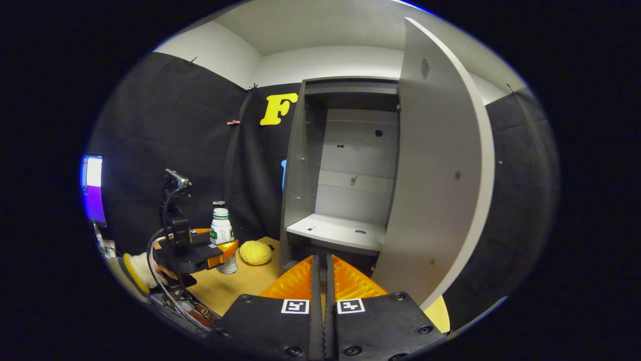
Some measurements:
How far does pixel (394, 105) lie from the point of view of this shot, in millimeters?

about 532 mm

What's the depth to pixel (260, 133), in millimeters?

about 1006 mm

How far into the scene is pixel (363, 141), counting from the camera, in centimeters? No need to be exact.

about 67 cm

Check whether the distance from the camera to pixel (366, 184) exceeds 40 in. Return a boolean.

false

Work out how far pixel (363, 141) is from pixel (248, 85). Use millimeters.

about 1304 mm

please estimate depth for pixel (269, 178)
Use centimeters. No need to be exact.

about 96 cm

